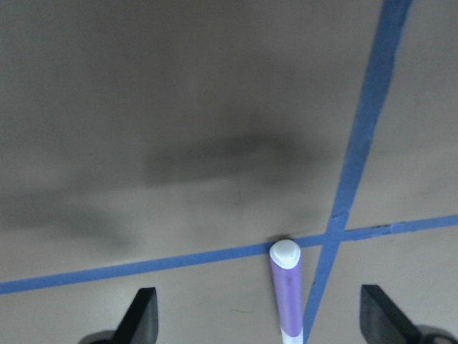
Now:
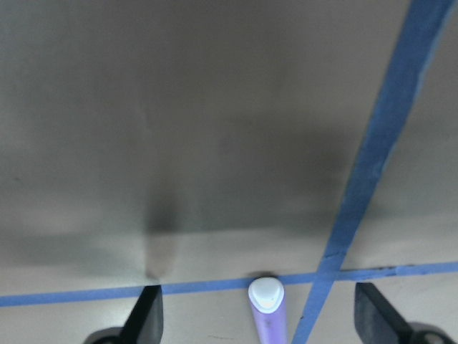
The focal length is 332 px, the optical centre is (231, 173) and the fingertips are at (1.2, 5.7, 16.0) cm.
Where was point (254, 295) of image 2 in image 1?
[276, 254]
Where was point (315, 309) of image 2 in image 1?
[324, 274]
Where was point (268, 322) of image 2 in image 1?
[289, 279]
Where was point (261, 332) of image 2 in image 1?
[281, 293]
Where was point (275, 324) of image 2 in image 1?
[294, 281]
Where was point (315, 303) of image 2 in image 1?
[324, 267]
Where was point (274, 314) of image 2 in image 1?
[294, 271]
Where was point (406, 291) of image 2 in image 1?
[400, 250]
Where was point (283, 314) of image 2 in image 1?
[299, 274]
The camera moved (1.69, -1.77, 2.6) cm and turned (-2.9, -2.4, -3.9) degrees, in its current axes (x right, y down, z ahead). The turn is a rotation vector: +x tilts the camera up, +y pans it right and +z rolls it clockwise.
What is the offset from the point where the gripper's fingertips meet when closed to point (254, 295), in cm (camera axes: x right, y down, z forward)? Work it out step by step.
In image 1: (276, 254)
Lens distortion: small
Corrected for the turn = (276, 254) rotated by (2.9, 2.4, 3.9) degrees = (285, 240)
Shift in y = 240 - 295 = -55 px
Pixels from centre = 240 - 173 = 67 px
Depth = (focal length * move down - pixels from centre * move ahead) / shift = (332 * (-1.77) - 67 * 2.6) / (-55) = (-587.64 - 174.2) / (-55) = -761.84 / (-55) = 13.9 cm
Right of the camera = (x - centre x) * depth / focal length = (254 - 231) * 13.9 / 332 = 1.0 cm
Down from the camera = (y - centre y) * depth / focal length = (295 - 173) * 13.9 / 332 = 5.1 cm
From the fingertips = (right, down, depth) - fingertips = (1.0, 5.1, 13.9) - (1.2, 5.7, 16.0) = (-0.2, -0.6, -2.1) cm
Would closing now pinch that exact spot? yes
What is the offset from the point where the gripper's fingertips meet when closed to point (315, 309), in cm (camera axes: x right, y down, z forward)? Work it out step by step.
In image 1: (324, 274)
Lens distortion: small
Corrected for the turn = (324, 274) rotated by (2.9, 2.4, 3.9) degrees = (331, 264)
Shift in y = 264 - 309 = -45 px
Pixels from centre = 264 - 173 = 91 px
Depth = (focal length * move down - pixels from centre * move ahead) / shift = (332 * (-1.77) - 91 * 2.6) / (-45) = (-587.64 - 236.6) / (-45) = -824.24 / (-45) = 18.3 cm
Right of the camera = (x - centre x) * depth / focal length = (315 - 231) * 18.3 / 332 = 4.6 cm
Down from the camera = (y - centre y) * depth / focal length = (309 - 173) * 18.3 / 332 = 7.5 cm
From the fingertips = (right, down, depth) - fingertips = (4.6, 7.5, 18.3) - (1.2, 5.7, 16.0) = (3.4, 1.8, 2.3) cm
Would closing now pinch that exact spot? no
